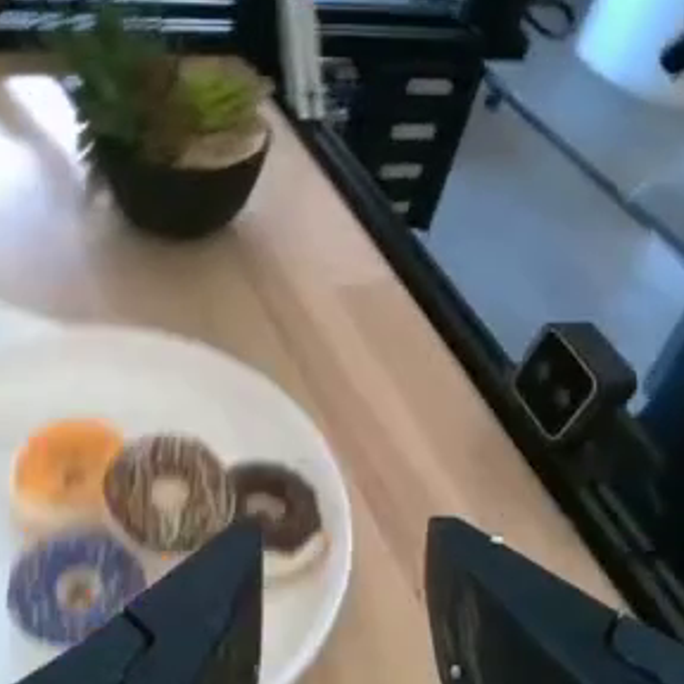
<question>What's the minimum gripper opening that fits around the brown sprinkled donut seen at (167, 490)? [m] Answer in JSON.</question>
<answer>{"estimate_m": 0.047}</answer>
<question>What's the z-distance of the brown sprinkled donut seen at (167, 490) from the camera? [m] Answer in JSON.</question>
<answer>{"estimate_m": 0.291}</answer>
